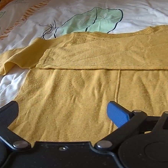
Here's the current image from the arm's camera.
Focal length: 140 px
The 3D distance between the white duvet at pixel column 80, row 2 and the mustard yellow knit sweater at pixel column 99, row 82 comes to 22 in.
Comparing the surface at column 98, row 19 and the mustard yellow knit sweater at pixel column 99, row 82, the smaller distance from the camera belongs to the mustard yellow knit sweater at pixel column 99, row 82.
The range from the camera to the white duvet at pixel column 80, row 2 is 24 in.
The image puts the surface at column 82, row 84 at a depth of 10 in.
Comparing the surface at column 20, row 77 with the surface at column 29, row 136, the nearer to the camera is the surface at column 29, row 136.
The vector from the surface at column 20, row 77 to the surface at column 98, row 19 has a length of 12 in.
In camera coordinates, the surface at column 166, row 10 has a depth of 14 in.
